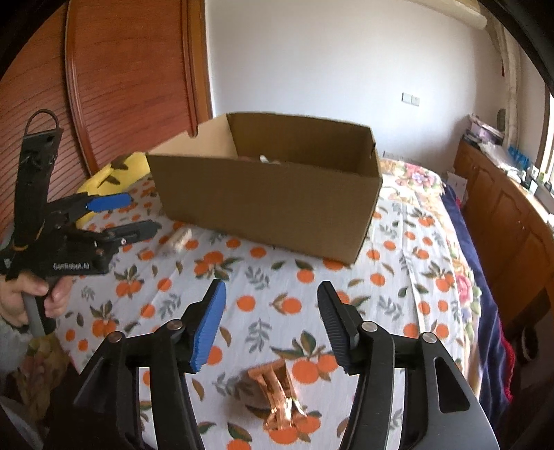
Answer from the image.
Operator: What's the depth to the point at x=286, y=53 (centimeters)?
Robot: Estimated at 141.3 cm.
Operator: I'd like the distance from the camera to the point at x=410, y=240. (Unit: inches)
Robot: Roughly 11.1 in from the viewpoint.
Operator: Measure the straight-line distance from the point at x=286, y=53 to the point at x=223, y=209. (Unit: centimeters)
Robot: Somewhere around 192.0 cm.
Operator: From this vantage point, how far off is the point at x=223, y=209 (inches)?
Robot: About 10.5 in.
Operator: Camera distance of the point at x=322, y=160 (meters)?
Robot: Close to 0.406 m.
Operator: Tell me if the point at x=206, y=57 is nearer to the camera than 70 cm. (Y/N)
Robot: N
